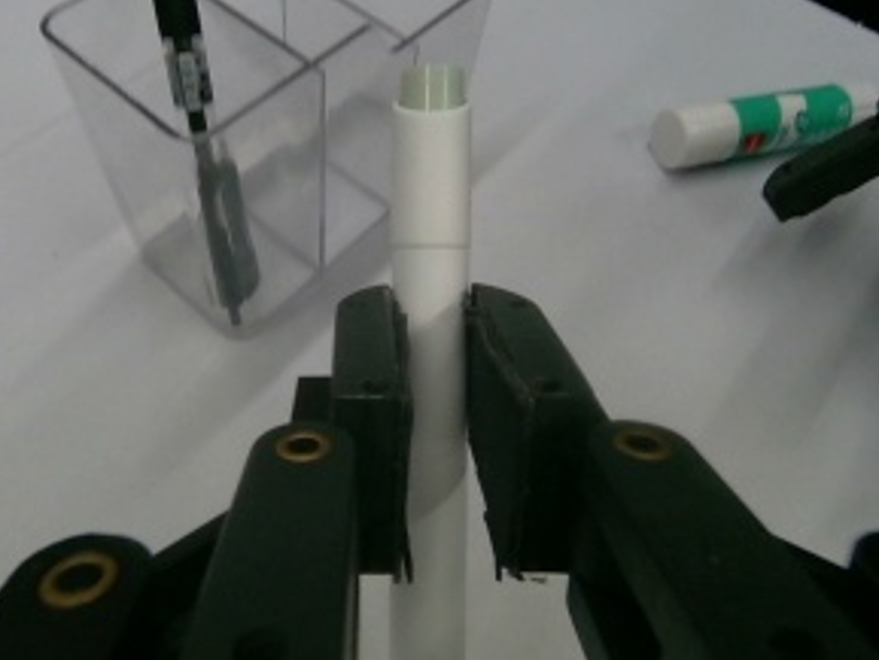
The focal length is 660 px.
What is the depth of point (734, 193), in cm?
28.4
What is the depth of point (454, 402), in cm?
9.0
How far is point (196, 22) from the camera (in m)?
0.183
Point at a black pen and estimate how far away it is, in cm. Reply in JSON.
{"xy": [235, 263], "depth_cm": 20.0}
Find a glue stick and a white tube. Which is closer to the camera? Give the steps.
Glue stick: at (786, 120), depth ≈ 27.7 cm
White tube: at (430, 111), depth ≈ 8.9 cm
Depths: 8.9 < 27.7
Closer to the camera: white tube
